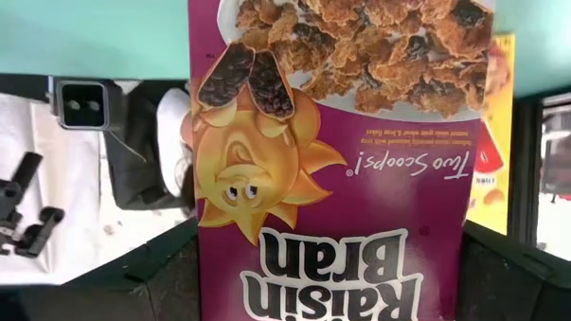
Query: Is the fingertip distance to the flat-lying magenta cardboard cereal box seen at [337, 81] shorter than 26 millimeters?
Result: nope
